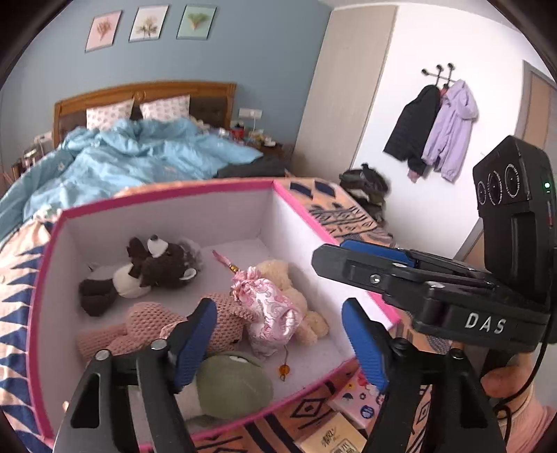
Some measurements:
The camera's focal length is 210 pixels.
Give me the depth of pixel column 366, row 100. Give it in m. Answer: 1.399m.
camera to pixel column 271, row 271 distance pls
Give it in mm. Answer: Approximately 241mm.
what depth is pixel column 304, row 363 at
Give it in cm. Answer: Looks like 21.1cm.
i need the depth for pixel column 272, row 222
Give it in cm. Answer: 31.0cm.
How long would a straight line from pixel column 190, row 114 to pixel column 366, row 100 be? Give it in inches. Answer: About 59.0in apart.
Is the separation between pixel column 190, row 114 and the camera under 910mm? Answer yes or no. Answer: no
